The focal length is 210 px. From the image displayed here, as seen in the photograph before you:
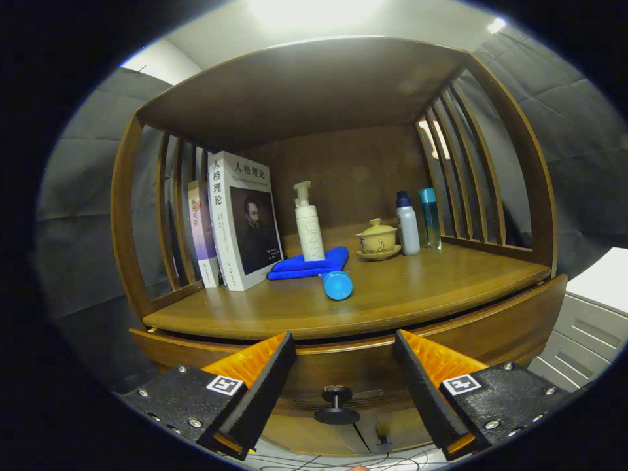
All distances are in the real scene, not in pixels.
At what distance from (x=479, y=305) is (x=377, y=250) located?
0.773 ft

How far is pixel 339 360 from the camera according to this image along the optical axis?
0.13 meters

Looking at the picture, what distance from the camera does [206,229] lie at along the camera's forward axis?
36.6cm

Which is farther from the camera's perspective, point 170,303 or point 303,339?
point 170,303

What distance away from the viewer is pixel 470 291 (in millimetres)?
150

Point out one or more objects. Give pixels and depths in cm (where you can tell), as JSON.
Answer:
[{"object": "countertop", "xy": [417, 288], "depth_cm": 19.8}, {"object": "drawer knob", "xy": [337, 405]}]

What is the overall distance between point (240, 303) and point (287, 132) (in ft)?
1.39

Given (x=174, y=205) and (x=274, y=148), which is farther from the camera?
(x=274, y=148)

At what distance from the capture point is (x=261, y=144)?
0.49 metres

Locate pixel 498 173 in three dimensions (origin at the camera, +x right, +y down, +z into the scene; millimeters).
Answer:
(905, -385, 736)

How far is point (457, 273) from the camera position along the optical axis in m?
0.21

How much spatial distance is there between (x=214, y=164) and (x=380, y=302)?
0.34 meters

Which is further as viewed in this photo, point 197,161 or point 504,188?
point 504,188

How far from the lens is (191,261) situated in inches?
13.91

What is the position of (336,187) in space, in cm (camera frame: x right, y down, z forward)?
(5.0, -12.9, 48.7)

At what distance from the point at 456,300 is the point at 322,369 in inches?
4.99

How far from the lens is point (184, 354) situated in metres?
0.15

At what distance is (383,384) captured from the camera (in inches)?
4.61
